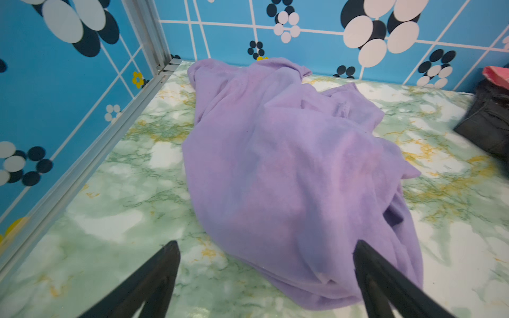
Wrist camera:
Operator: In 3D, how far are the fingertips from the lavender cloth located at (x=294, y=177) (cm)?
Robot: 5.9
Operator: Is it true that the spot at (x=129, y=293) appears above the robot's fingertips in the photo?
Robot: no
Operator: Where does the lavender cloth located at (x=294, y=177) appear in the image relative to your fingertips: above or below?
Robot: above
